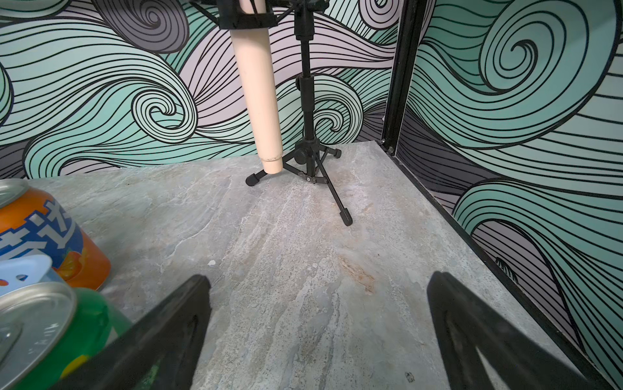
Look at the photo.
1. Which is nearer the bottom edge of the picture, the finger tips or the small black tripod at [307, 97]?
the finger tips
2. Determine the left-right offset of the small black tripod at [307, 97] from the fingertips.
0.013 m left
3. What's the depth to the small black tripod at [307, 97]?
0.302 m
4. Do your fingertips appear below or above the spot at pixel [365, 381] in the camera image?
above
